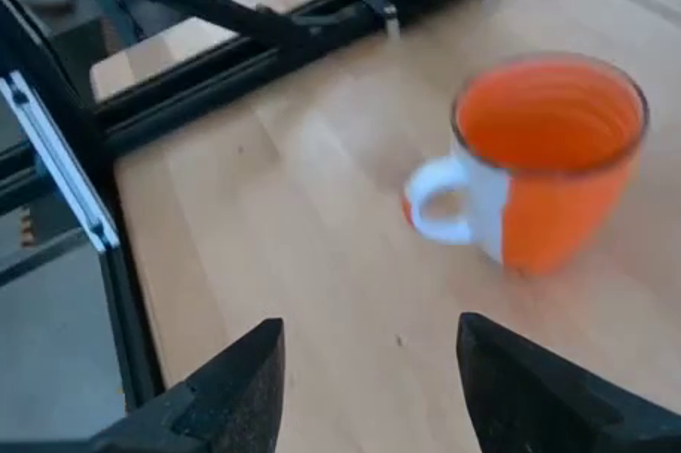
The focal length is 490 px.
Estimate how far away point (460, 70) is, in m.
0.42
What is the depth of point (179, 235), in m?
0.38
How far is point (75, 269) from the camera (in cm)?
156.5
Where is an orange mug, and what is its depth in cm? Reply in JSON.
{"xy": [550, 110], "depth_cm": 26.5}
